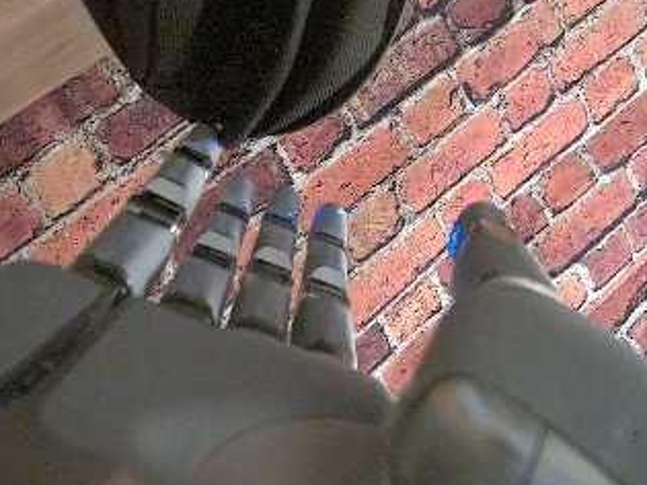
point (557,109) to point (500,185) straight line (centimetres)	13.7
distance point (339,130) to point (393,9) (centimetres)	46.8
point (549,222)/point (393,9) closer to camera	point (393,9)
camera range to point (557,109) (centimetres)	69.2
